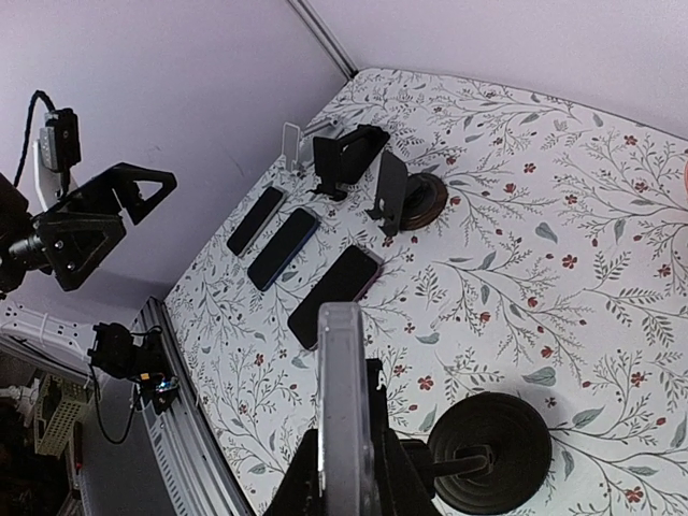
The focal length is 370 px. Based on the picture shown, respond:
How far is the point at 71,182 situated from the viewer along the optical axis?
11.07 inches

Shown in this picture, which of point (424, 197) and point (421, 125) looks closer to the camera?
point (424, 197)

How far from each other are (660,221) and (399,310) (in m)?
0.323

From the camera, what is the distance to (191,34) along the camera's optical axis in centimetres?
60.0

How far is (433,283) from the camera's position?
16.57 inches

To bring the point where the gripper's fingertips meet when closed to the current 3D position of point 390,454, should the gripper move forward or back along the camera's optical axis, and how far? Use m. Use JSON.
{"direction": "back", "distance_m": 0.020}

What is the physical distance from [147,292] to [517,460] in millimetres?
828

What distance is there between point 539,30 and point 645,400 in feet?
1.481

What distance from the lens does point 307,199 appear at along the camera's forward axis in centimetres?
63.2

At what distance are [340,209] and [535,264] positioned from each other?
31.4cm

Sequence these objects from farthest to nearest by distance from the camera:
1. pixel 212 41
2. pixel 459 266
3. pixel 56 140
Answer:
pixel 212 41 → pixel 459 266 → pixel 56 140

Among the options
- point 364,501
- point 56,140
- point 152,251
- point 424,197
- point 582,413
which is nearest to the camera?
point 364,501

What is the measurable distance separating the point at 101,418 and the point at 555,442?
91.2cm

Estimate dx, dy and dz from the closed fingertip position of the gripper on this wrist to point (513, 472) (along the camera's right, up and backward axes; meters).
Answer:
(0.137, -0.126, -0.151)

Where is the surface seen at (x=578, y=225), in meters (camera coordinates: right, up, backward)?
(0.259, 0.034, -0.349)

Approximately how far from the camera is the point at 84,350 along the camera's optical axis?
49.6cm

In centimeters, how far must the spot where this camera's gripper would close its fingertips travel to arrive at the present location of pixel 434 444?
24.2

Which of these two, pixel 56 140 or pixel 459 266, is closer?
pixel 56 140

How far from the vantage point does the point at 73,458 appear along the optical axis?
66.9 centimetres

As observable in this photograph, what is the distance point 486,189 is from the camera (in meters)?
0.441

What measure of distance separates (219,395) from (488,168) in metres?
0.514

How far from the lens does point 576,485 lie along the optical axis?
0.233 meters

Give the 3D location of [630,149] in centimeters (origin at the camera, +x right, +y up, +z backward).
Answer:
(35.2, 13.1, -34.4)

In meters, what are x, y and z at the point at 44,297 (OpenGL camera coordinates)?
(-0.683, -0.093, -0.634)

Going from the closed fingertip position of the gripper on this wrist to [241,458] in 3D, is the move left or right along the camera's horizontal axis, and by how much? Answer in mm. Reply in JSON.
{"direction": "left", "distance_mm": 144}

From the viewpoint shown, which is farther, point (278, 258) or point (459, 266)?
point (278, 258)

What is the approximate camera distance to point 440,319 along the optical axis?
1.290 feet
